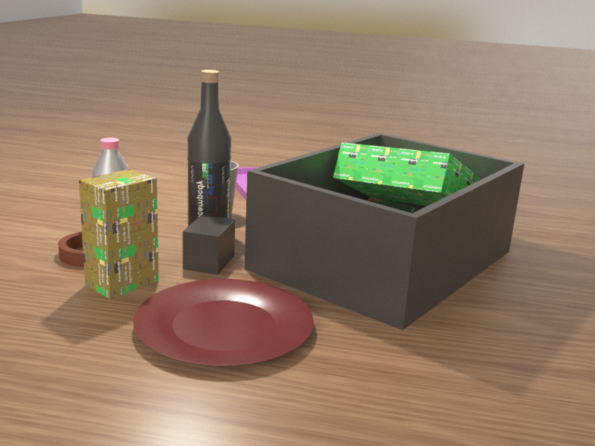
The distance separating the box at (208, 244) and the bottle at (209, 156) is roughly 0.167 m.
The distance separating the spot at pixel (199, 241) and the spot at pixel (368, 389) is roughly 0.401 m.
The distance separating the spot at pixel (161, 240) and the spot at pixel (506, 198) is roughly 0.614 m.
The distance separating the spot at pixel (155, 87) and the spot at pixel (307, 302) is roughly 1.870 m.
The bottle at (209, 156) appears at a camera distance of 1.182 m.
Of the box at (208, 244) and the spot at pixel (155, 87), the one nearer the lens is the box at (208, 244).
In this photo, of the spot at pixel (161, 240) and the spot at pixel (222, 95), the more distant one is the spot at pixel (222, 95).
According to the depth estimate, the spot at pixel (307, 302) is 1.044 m from the camera.
